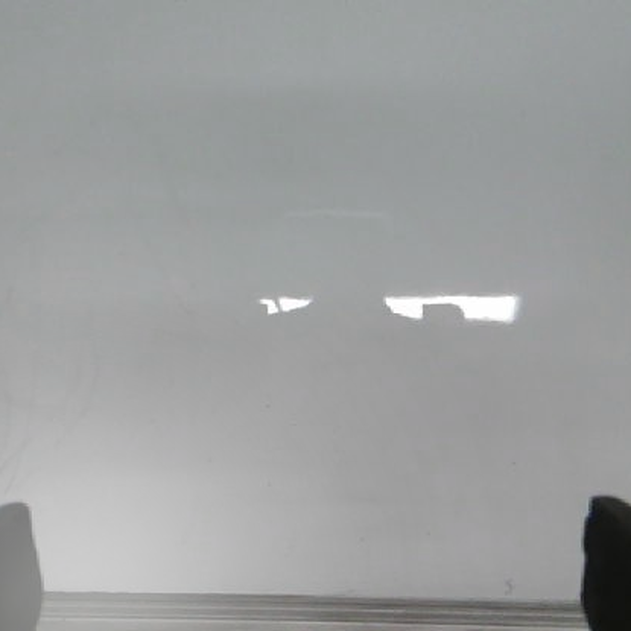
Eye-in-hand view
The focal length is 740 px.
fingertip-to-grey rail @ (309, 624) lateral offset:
left 1 millimetre
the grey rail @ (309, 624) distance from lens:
252 millimetres
